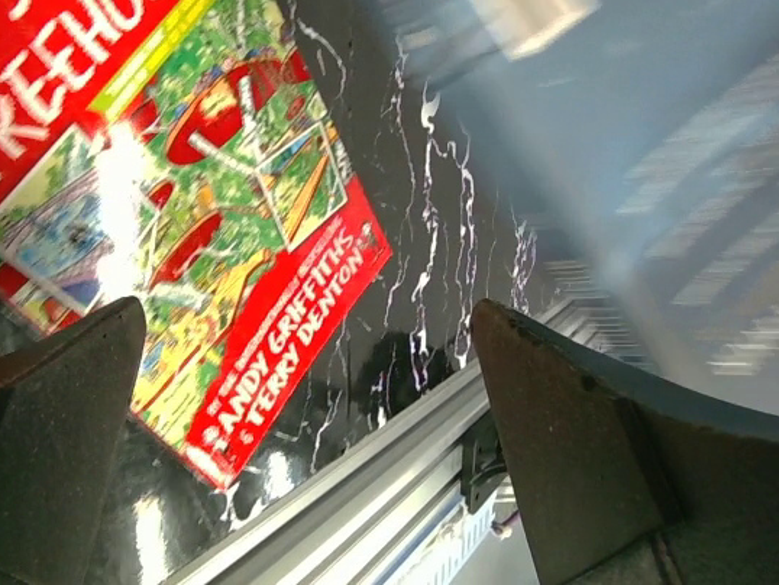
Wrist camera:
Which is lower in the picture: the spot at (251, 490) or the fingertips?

The spot at (251, 490).

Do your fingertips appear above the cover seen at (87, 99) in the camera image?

No.

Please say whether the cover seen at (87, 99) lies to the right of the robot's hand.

No.

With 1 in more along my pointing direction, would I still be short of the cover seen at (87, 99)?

Yes.

